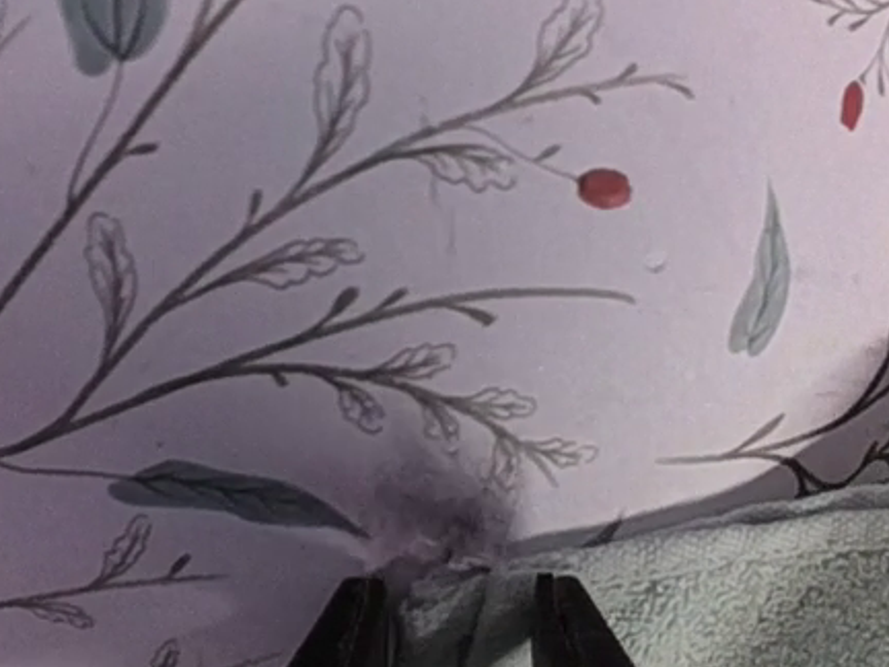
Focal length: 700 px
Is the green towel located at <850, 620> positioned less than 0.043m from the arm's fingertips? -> no
